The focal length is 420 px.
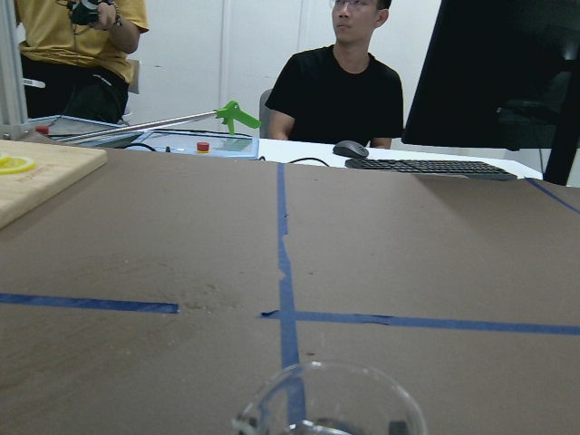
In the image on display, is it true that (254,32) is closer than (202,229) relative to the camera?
No

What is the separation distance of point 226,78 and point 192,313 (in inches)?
91.62

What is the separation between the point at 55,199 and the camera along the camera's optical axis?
1.380ft

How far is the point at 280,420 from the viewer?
195mm

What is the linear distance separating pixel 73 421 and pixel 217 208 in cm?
27.5

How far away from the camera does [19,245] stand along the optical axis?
0.33 metres

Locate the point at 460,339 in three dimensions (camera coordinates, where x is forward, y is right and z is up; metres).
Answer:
(0.272, 0.110, -0.080)

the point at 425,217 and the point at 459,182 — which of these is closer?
the point at 425,217

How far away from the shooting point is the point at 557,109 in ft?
2.58

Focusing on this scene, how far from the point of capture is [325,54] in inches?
59.72

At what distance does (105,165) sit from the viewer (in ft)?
1.79

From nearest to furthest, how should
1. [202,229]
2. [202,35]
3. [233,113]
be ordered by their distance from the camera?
[202,229] → [233,113] → [202,35]

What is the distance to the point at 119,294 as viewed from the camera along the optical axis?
0.923 feet

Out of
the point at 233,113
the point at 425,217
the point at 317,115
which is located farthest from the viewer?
the point at 317,115

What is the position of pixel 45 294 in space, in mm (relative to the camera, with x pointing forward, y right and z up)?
(272, -160, -51)

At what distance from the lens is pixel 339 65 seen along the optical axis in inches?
59.30

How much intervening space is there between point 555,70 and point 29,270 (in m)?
0.85

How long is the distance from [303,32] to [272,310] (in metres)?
2.34

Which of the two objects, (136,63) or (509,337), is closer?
(509,337)

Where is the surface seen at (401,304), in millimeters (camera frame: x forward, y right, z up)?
(304, 80, -64)

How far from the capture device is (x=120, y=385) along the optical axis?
20.8cm

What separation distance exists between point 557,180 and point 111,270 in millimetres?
743

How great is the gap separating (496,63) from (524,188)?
0.22 meters
